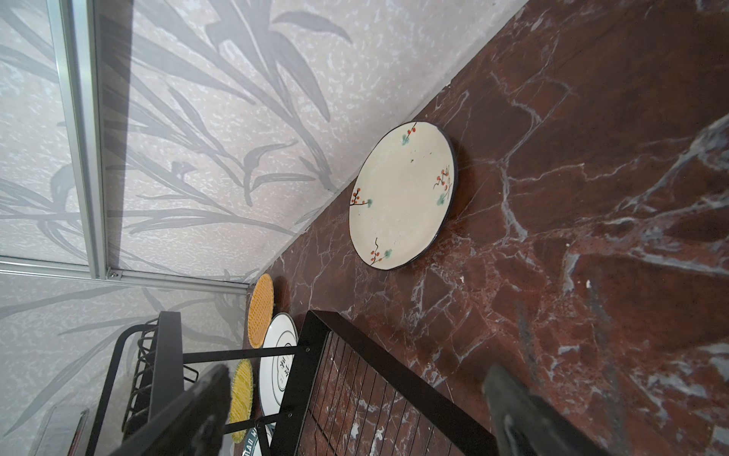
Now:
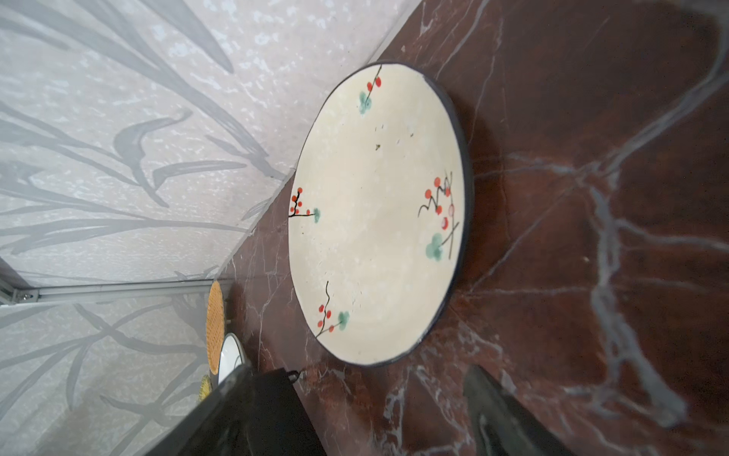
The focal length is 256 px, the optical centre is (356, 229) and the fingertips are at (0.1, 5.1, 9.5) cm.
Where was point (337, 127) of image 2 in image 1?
[387, 153]
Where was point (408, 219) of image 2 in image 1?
[428, 191]
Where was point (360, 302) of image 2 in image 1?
[399, 240]
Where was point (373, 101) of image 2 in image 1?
[410, 139]
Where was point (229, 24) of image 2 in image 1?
[336, 98]
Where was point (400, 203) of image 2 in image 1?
[423, 185]
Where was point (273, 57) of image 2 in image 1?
[353, 115]
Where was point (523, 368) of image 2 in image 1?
[479, 243]
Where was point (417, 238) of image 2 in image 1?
[433, 198]
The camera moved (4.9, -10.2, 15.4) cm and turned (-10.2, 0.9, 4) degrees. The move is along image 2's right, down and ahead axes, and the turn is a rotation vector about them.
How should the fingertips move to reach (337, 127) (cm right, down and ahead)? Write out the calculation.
Same point in image 1: (387, 153)
Lens distortion: small
Corrected for the turn = (387, 153) rotated by (10.2, -0.9, -4) degrees = (378, 98)
Shift in x = 378 - 337 = 41 px
Pixels from centre = 378 - 356 = 22 px
Depth = (focal length · move right - pixels from centre · move ahead) / shift = (256 · 4.9 - 22 · 15.4) / 41 = (1254.4 - 338.8) / 41 = 915.6 / 41 = 22.3 cm
Right of the camera ≈ -1.6 cm
Down from the camera ≈ -8.2 cm
From the fingertips = (right, down, depth) - fingertips = (-1.6, -8.2, 22.3) - (0.1, 5.1, 9.5) = (-1.7, -13.3, 12.8) cm
Between the fingers? no
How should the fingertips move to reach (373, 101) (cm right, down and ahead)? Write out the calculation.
Same point in image 1: (410, 139)
Lens distortion: small
Corrected for the turn = (410, 139) rotated by (10.2, -0.9, -4) degrees = (402, 80)
Shift in x = 402 - 373 = 29 px
Pixels from centre = 402 - 356 = 46 px
Depth = (focal length · move right - pixels from centre · move ahead) / shift = (256 · 4.9 - 46 · 15.4) / 29 = (1254.4 - 708.4) / 29 = 546 / 29 = 18.8 cm
Right of the camera ≈ 1.3 cm
Down from the camera ≈ -8.7 cm
From the fingertips = (right, down, depth) - fingertips = (1.3, -8.7, 18.8) - (0.1, 5.1, 9.5) = (1.2, -13.8, 9.3) cm
Between the fingers? no
